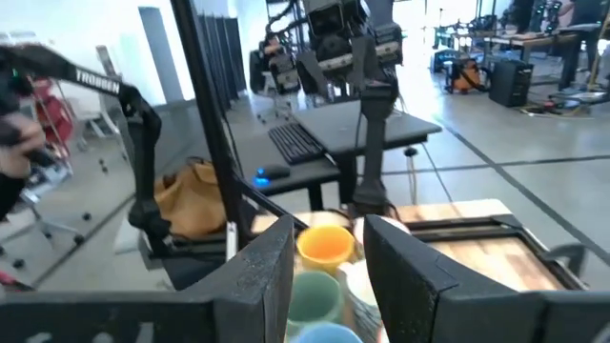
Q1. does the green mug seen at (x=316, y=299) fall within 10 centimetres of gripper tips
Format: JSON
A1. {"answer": false}

